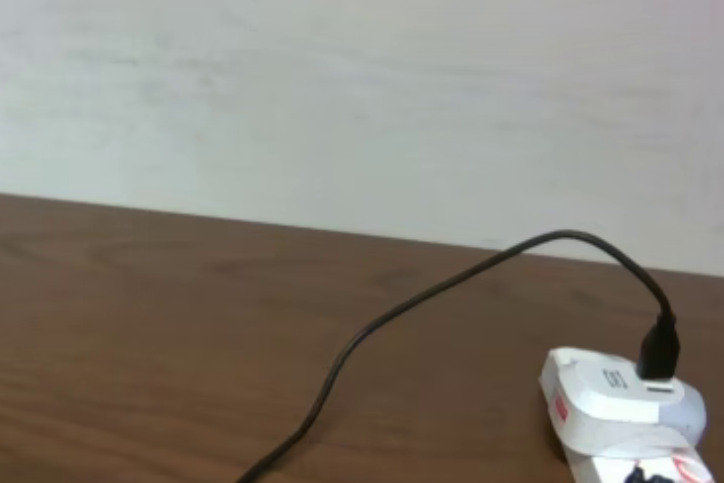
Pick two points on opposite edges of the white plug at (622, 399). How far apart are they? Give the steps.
True size ≈ 4.9 cm
Edge pixels: (612, 455), (630, 362)
Apparent size = √((630 − 612)² + (455 − 362)²) = 95 px
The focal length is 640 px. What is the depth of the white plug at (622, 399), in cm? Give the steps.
Distance = focal length × true size / apparent size = 640 × 4.9 / 95 = 33.0 cm
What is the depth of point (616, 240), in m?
0.587
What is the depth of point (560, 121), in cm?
54.5
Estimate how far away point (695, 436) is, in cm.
31.8
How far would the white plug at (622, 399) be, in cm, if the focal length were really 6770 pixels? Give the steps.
Distance = focal length × true size / apparent size = 6770 × 4.9 / 95 = 349.2 cm
